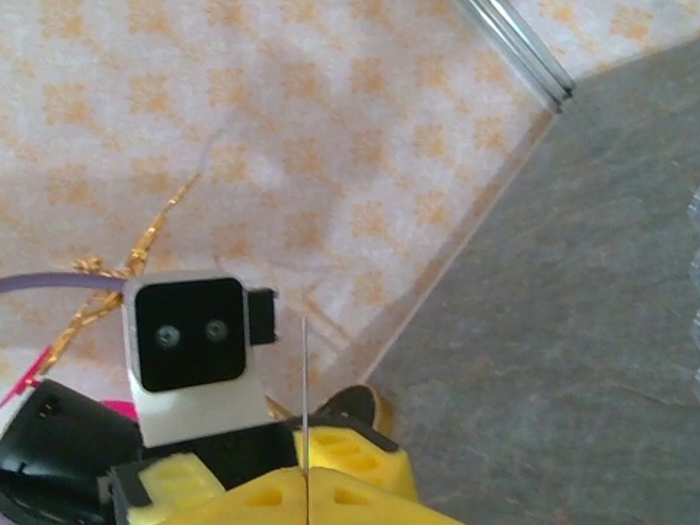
* **distance from camera to point (310,60):** 73 cm
* **real distance point (335,124) to point (259,70):** 12 cm
* **point (89,333) range from camera:** 64 cm
* **proximity winner point (335,124) vs point (450,359):** point (450,359)
